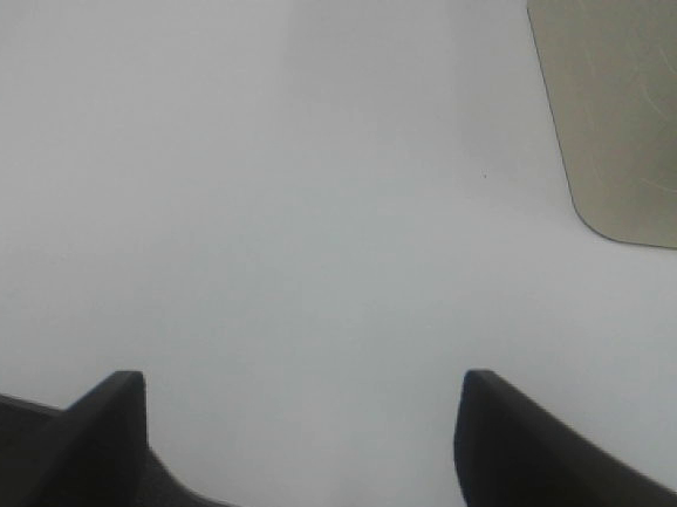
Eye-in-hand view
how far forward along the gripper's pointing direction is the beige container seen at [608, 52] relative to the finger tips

0.324 metres more.

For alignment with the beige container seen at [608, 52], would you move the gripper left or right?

Looks like right.

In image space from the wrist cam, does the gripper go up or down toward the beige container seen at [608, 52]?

Up, in its own frame.

